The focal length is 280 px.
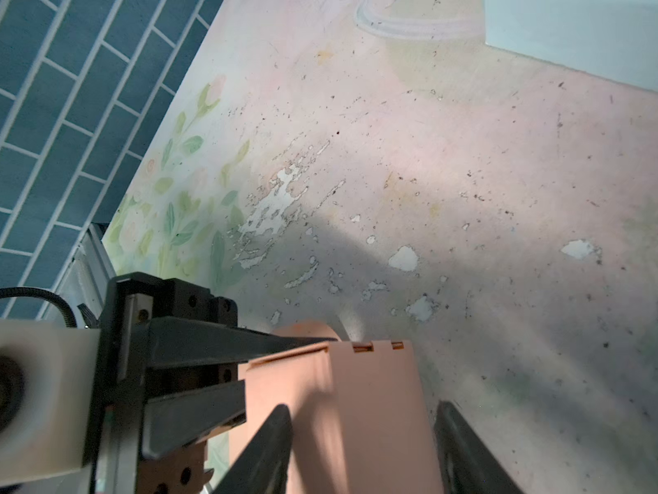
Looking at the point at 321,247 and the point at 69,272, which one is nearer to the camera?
the point at 321,247

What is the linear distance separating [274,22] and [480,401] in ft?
1.46

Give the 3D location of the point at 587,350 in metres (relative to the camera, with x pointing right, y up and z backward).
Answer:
(0.134, -0.050, -0.128)

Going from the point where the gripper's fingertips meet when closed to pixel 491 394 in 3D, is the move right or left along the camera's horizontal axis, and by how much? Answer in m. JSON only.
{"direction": "right", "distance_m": 0.084}

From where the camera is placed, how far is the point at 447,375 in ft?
0.54

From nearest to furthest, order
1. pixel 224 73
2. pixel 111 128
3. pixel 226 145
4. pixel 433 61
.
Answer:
pixel 433 61
pixel 226 145
pixel 224 73
pixel 111 128

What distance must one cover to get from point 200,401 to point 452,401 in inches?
5.35

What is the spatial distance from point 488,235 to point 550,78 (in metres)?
0.10

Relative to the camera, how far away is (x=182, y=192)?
40.3 cm

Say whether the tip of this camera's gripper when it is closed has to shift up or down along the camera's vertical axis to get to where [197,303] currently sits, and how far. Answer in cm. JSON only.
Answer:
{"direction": "up", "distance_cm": 2.2}

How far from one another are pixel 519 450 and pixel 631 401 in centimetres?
5.7

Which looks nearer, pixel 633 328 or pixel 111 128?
pixel 633 328

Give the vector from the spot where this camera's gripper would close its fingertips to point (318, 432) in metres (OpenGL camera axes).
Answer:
(-0.013, -0.005, -0.002)

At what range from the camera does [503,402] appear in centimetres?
14.3

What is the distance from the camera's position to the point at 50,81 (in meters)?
0.46

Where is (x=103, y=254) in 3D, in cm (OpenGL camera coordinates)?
(-35.9, -1.3, -49.3)

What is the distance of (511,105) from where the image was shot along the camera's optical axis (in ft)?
0.59

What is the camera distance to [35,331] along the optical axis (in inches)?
3.61

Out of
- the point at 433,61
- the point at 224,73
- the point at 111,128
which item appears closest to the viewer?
the point at 433,61

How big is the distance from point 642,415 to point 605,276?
2.48 inches

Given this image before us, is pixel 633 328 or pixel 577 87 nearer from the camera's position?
pixel 633 328

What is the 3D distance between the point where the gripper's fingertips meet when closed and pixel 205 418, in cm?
6.7

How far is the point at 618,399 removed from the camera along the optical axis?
4.61 inches

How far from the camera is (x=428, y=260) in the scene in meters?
0.19

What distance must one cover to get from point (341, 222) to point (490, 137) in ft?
0.41

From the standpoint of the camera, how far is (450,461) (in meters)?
0.07

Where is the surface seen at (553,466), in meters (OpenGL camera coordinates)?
(0.114, -0.104, -0.125)
